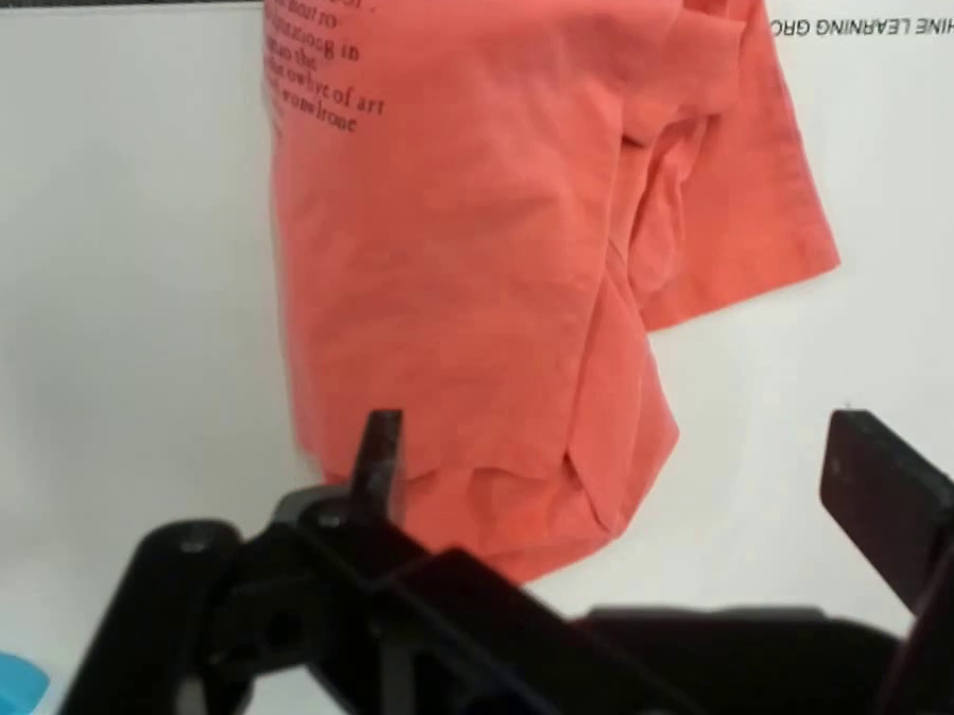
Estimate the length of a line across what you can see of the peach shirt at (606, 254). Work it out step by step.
True size: about 26.0 cm
Opposite edges: (278, 276), (833, 239)
Size in the image = sqrt((833 - 278)^2 + (276 - 239)^2) = 556 px
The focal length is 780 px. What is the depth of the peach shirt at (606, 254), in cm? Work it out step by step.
Depth = focal length * true size / size in the image = 780 * 26.0 / 556 = 36.5 cm
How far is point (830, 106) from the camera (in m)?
0.36
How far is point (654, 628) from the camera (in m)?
0.09
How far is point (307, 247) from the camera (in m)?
0.35
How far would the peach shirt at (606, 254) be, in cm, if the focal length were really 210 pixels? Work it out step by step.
Depth = focal length * true size / size in the image = 210 * 26.0 / 556 = 9.8 cm
